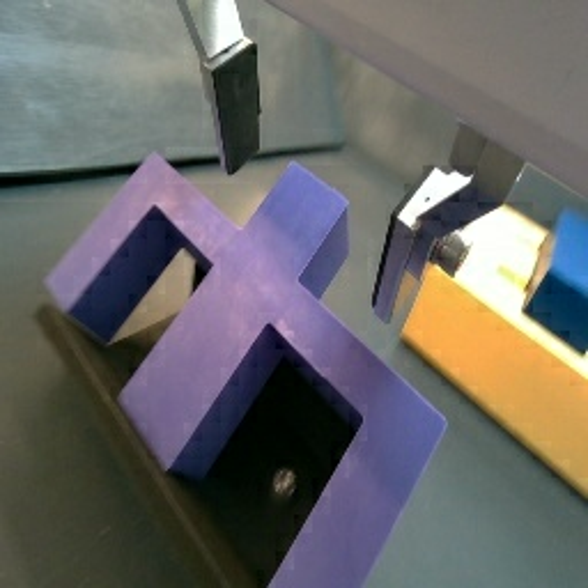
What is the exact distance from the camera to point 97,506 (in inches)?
5.35

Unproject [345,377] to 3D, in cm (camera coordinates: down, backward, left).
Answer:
(2.1, -12.0, -1.9)

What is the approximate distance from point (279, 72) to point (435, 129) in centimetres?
22.7

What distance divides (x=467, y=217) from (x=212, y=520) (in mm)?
112

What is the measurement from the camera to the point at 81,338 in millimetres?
146

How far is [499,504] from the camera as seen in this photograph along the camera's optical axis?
19.8 cm

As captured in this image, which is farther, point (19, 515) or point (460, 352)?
point (460, 352)

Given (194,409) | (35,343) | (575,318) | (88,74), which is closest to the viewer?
(194,409)

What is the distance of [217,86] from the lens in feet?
0.452

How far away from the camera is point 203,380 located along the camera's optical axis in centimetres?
12.9

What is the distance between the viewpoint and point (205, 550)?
0.101 metres

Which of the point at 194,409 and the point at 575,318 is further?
the point at 575,318

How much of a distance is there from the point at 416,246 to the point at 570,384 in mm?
177

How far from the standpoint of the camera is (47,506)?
131 millimetres

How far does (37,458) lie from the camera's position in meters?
0.141

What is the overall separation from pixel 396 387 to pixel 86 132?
0.932 ft

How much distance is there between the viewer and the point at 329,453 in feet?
0.551

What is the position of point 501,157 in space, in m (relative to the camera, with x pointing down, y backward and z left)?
(-0.022, -0.076, -0.046)

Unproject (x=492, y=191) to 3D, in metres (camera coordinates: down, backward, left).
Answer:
(-0.018, -0.081, -0.047)

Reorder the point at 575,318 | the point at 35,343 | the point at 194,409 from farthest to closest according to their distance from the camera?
the point at 575,318 > the point at 35,343 > the point at 194,409

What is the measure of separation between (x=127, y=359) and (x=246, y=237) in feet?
0.265

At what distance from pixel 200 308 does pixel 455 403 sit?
190 millimetres

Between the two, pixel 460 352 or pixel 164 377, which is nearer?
pixel 164 377
